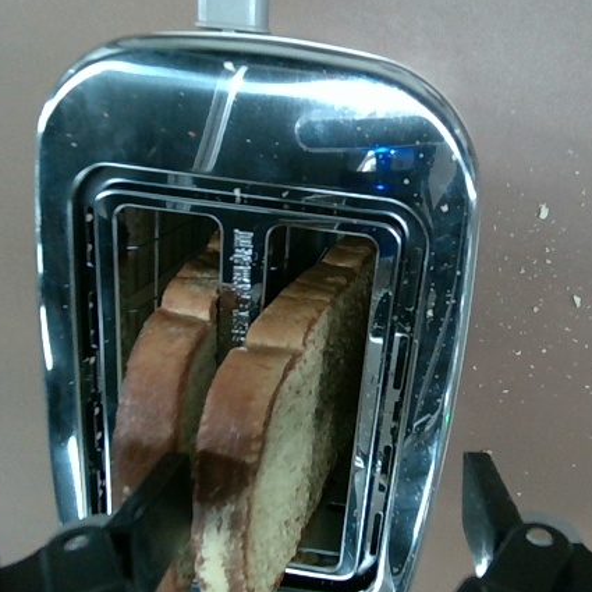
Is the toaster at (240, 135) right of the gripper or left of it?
left
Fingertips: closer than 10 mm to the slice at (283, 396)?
no
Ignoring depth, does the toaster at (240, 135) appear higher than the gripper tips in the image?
yes
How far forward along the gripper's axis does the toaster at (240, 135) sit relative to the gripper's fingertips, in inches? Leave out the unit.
0.4
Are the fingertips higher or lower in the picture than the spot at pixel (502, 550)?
higher
